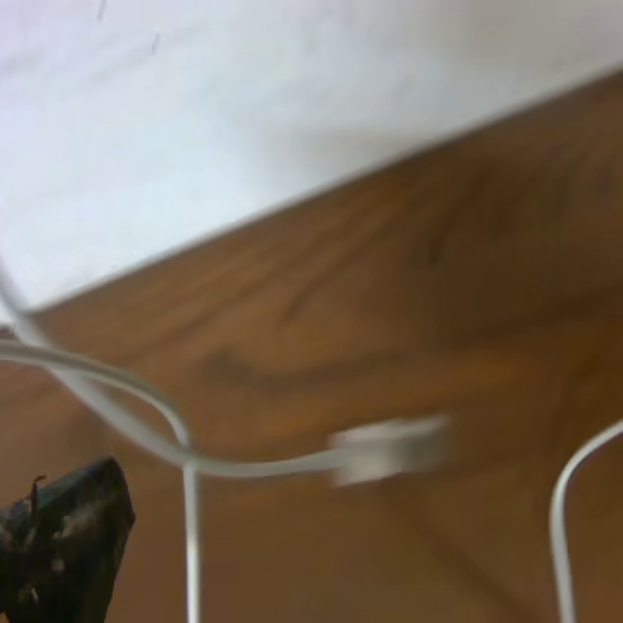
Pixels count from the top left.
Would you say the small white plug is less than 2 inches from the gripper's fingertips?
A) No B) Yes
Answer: A
